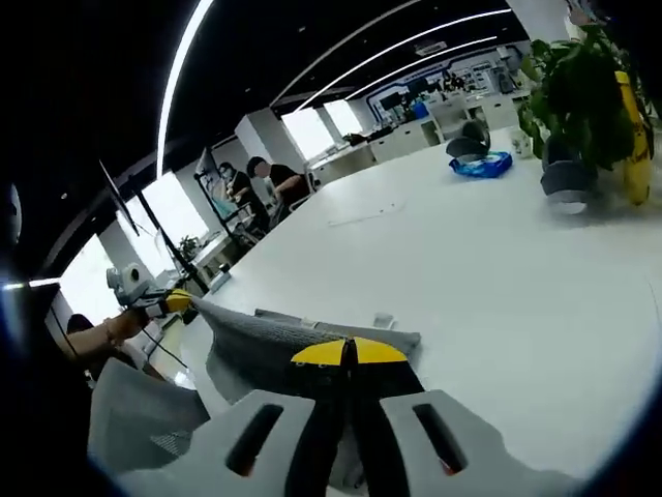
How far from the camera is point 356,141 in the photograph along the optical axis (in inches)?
143.51

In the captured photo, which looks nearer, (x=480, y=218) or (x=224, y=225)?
(x=480, y=218)

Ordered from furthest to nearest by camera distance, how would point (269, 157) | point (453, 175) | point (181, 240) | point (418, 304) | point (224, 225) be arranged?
point (269, 157) → point (181, 240) → point (224, 225) → point (453, 175) → point (418, 304)

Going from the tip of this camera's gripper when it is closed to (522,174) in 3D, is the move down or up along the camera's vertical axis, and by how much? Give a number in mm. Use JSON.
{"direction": "up", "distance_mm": 204}

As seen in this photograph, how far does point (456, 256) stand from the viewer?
0.940 ft

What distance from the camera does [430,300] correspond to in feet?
0.817

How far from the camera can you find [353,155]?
3184mm

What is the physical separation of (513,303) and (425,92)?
6217 mm

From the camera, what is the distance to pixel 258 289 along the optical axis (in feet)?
1.789

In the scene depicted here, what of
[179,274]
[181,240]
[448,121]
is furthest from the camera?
[181,240]

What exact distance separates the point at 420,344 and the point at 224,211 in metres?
2.146

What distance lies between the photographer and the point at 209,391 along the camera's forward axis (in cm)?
27.5

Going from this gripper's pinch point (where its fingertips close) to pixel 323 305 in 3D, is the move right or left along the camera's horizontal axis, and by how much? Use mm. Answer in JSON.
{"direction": "left", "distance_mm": 45}

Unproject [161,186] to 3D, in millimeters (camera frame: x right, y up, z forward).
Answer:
(-3790, 1144, 3277)

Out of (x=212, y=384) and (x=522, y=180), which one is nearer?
(x=212, y=384)

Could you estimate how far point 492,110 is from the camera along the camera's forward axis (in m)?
1.672

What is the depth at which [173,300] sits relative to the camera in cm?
27.7

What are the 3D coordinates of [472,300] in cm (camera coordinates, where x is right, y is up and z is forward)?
(14.8, -6.8, 21.3)

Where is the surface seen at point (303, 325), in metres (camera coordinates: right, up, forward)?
(-0.064, -0.135, 0.330)

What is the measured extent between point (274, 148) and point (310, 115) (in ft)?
6.875

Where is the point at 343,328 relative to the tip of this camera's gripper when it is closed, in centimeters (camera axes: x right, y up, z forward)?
(-1.0, -6.3, 15.4)

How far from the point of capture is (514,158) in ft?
1.360

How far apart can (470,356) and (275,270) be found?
532 millimetres

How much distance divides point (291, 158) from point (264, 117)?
1199mm

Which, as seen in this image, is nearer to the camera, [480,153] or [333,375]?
[333,375]

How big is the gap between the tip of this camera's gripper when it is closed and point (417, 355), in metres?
0.115

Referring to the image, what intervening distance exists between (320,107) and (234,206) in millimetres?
5014
